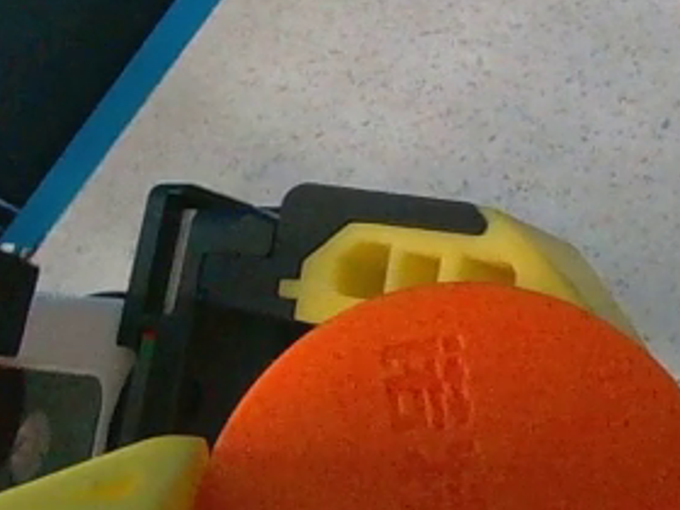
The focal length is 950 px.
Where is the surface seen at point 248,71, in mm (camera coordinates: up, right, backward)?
(125, -61, -646)

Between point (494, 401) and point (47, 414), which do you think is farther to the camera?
point (47, 414)

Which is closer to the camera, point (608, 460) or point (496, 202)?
point (608, 460)

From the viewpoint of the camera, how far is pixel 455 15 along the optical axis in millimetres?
541

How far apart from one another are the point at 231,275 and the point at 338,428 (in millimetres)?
102

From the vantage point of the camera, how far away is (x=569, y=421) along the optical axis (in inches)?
3.29

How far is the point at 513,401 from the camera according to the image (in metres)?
0.084

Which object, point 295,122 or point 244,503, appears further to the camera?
point 295,122

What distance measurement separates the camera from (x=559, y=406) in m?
0.084

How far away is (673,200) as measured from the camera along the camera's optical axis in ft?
1.328

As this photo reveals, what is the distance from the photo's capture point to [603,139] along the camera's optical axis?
1.446 feet

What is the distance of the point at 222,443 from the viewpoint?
88 mm

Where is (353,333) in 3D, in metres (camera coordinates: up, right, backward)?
(-0.007, 0.001, -0.088)

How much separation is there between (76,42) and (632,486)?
723mm

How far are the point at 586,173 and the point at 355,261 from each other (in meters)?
0.287

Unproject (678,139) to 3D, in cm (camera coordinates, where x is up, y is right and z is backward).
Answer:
(5.1, 15.3, -41.4)

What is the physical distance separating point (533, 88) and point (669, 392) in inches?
16.38

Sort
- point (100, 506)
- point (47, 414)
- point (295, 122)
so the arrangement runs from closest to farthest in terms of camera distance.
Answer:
point (100, 506)
point (47, 414)
point (295, 122)

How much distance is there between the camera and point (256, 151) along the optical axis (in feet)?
1.982

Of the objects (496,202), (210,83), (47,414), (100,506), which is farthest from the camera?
(210,83)

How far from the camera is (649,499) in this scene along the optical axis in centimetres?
8.2
